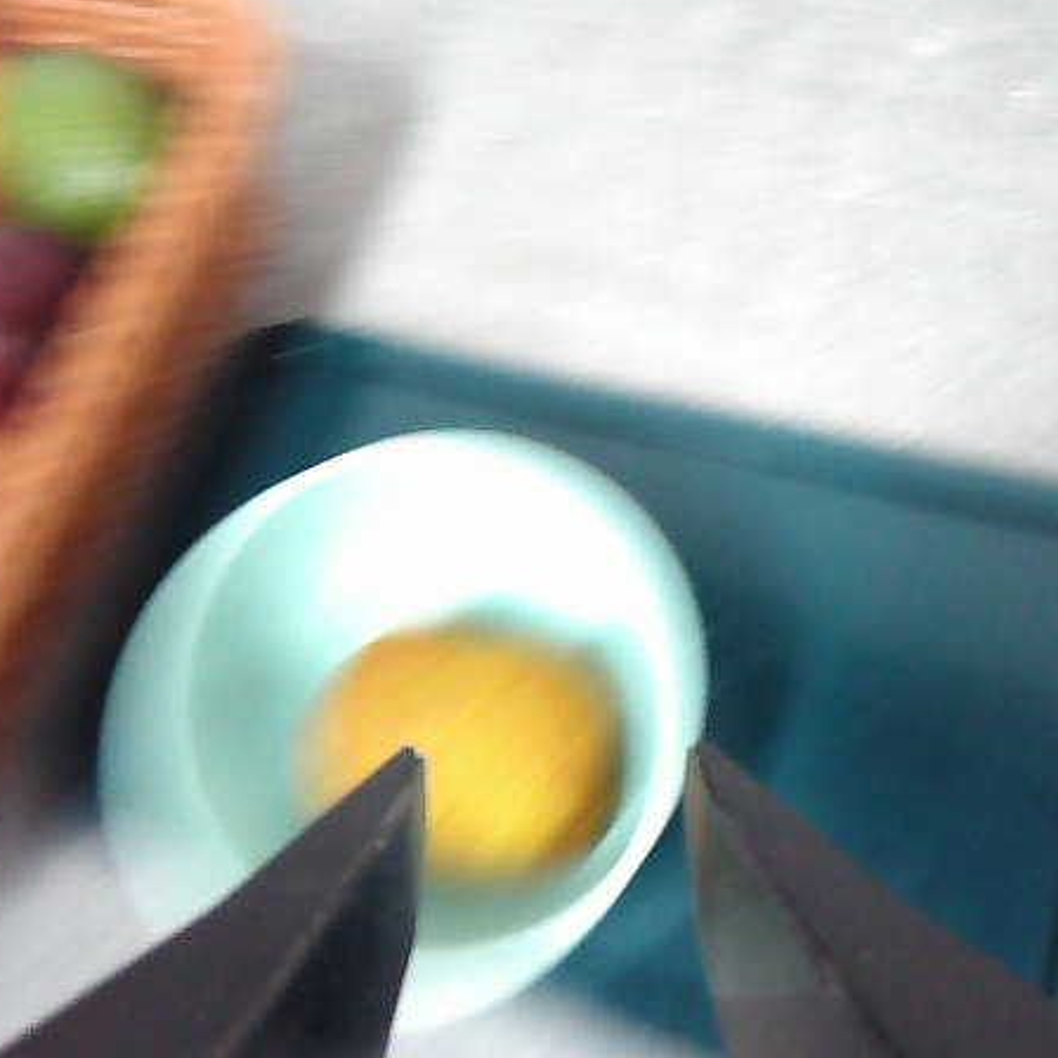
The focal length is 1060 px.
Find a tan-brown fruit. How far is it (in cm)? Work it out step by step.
Location: (466, 749)
Edge pixels: (308, 754), (619, 754)
Size in the image = 619 - 308 = 311 px
Real size ≈ 7.0 cm
Distance = focal length * real size / size in the image = 1060 * 7.0 / 311 = 23.9 cm
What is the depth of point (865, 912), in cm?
8.3
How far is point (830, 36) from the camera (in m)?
0.320
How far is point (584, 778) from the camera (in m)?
0.229
